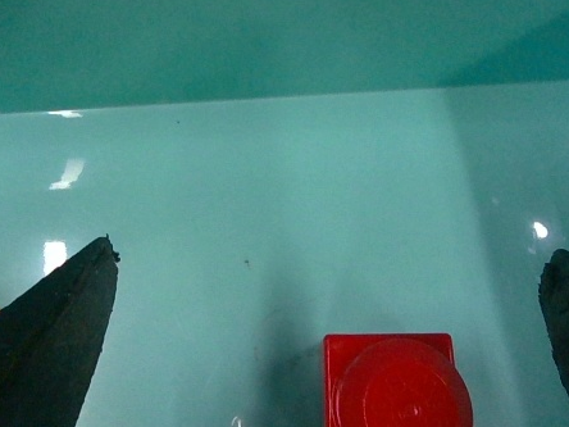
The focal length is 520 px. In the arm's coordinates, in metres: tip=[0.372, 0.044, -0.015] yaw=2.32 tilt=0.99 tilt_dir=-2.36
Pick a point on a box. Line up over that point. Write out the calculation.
Box: pixel (250, 14)
Where the gripper would land: (321, 311)
Offset right in the image ~ -0.020 m
Offset up in the image ~ 0.076 m
Image right, in the arm's axes = (cos(yaw), sin(yaw)) = (cos(2.32), sin(2.32)) = (-0.681, 0.732)
Image up, in the arm's axes = (-sin(yaw), cos(yaw)) = (-0.732, -0.681)
Move = offset right * image right + offset up * image up = -0.020 * (-0.681, 0.732) + 0.076 * (-0.732, -0.681) = (-0.042, -0.066) m
Target = tip + move = (0.372, 0.044) + (-0.042, -0.066) = (0.330, -0.022) m
Distance to move = sqrt((-0.042)**2 + (-0.066)**2) = 0.078 m
Lined up to begin with (within 0.02 m)? 0.078 >= 0.02, so no
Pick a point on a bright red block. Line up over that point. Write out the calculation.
Bright red block: pixel (396, 389)
Where the gripper would land: (321, 311)
Offset right in the image ~ 0.013 m
Offset up in the image ~ -0.023 m
Image right, in the arm's axes = (cos(yaw), sin(yaw)) = (cos(2.32), sin(2.32)) = (-0.681, 0.732)
Image up, in the arm's axes = (-sin(yaw), cos(yaw)) = (-0.732, -0.681)
Move = offset right * image right + offset up * image up = 0.013 * (-0.681, 0.732) + (-0.023) * (-0.732, -0.681) = (0.008, 0.025) m
Target = tip + move = (0.372, 0.044) + (0.008, 0.025) = (0.380, 0.069) m
Distance to move = sqrt(0.008**2 + 0.025**2) = 0.026 m
Lined up to begin with (within 0.02 m)? 0.026 >= 0.02, so no
